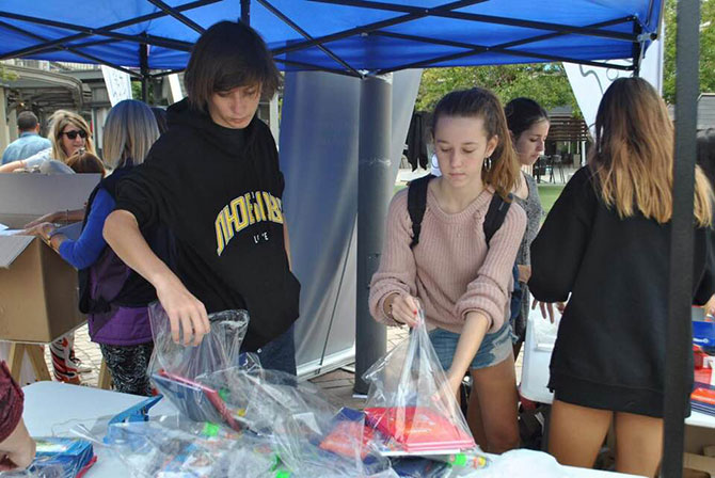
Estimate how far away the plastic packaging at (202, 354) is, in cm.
119.0
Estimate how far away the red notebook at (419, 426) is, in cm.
107.1
